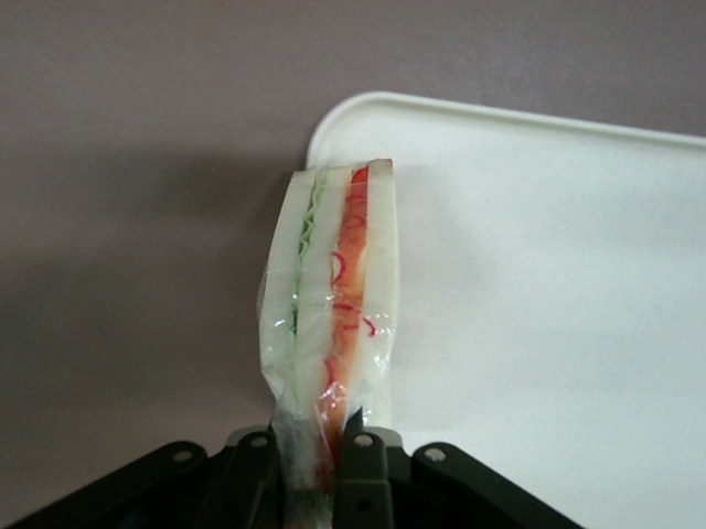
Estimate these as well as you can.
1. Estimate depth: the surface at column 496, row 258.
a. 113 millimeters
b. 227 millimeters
b
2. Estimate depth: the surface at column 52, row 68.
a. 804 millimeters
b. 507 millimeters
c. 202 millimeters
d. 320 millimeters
c
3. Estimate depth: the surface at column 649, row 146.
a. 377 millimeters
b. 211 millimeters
b
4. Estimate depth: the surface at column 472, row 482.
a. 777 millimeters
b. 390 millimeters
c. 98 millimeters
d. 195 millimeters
c
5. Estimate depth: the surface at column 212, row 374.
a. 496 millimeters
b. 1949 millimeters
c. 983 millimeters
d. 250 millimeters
d
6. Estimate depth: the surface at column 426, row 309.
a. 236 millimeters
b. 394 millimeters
a
